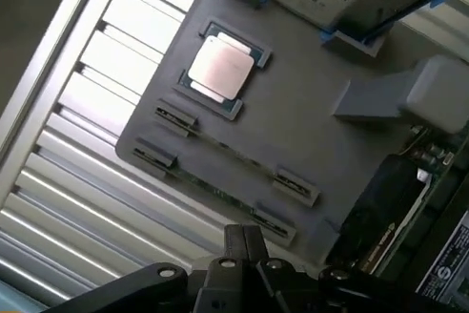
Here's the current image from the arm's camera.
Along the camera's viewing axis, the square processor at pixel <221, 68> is 11.5in out.
